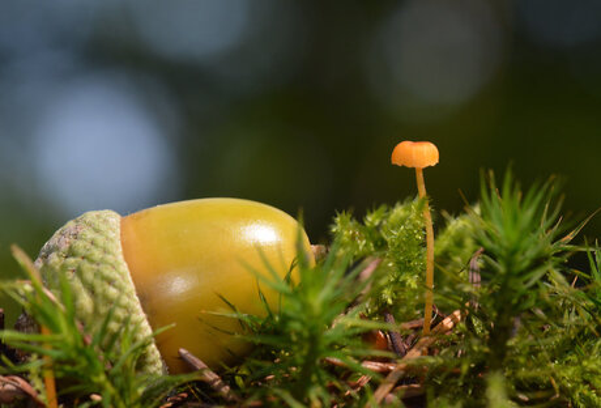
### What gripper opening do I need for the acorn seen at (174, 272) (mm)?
19 mm

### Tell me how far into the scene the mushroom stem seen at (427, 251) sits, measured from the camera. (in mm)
95 mm

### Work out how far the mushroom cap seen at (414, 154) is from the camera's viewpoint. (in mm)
90 mm

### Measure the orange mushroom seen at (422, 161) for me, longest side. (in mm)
20 mm

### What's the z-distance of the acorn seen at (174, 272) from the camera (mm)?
94 mm

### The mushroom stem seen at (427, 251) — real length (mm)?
18 mm

